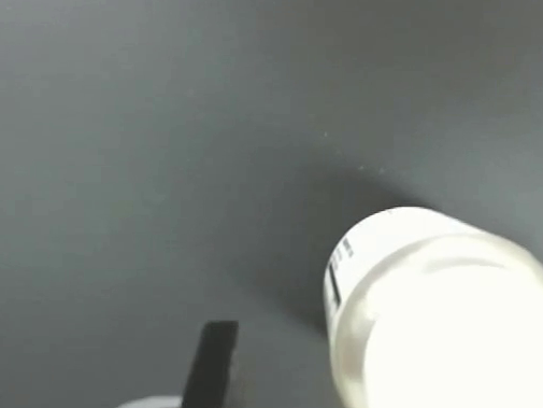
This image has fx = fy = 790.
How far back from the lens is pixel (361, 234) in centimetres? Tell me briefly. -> Pixel (361, 234) is at a depth of 21.7 centimeters.
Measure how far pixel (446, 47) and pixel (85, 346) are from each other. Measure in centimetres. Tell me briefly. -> The Euclidean distance from pixel (446, 47) to pixel (85, 346) measures 14.0 centimeters.
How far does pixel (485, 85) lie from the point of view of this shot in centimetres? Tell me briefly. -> Pixel (485, 85) lies at roughly 23.3 centimeters from the camera.
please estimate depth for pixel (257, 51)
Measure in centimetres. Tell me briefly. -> Pixel (257, 51) lies at roughly 23.4 centimeters from the camera.
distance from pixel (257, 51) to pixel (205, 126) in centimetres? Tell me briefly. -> The distance of pixel (257, 51) from pixel (205, 126) is about 2.7 centimeters.
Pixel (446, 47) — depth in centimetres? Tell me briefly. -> The distance between the lens and pixel (446, 47) is 23.2 centimeters.
